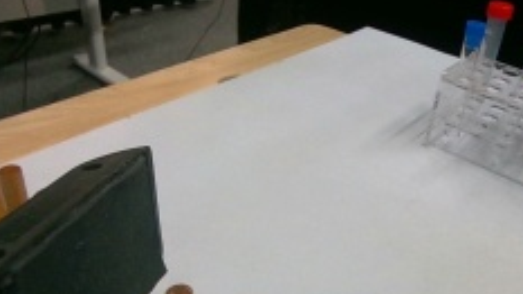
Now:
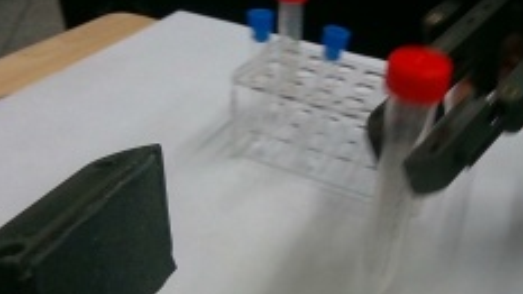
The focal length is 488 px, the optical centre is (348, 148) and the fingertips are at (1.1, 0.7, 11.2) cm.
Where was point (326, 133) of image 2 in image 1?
[514, 131]
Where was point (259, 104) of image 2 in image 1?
[458, 100]
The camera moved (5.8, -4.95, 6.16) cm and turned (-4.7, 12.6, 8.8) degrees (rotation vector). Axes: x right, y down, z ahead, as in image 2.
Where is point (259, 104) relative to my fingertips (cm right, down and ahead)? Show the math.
In image 1: (458, 100)
Lens distortion: small
With the camera's turn undone = (458, 100) rotated by (4.7, -12.6, -8.8) degrees = (338, 53)
Shift in x = 338 - 259 = 79 px
Pixels from centre = 338 - 348 = -10 px
Depth = (focal length * move right - pixels from centre * move ahead) / shift = (488 * 5.8 - (-10) * 6.16) / 79 = (2830.4 - (-61.6)) / 79 = 2892 / 79 = 36.6 cm
Right of the camera = (x - centre x) * depth / focal length = (259 - 348) * 36.6 / 488 = -6.7 cm
Down from the camera = (y - centre y) * depth / focal length = (104 - 148) * 36.6 / 488 = -3.3 cm
From the fingertips = (right, down, depth) - fingertips = (-6.7, -3.3, 36.6) - (1.1, 0.7, 11.2) = (-7.8, -4.0, 25.4) cm
Between the fingers? no
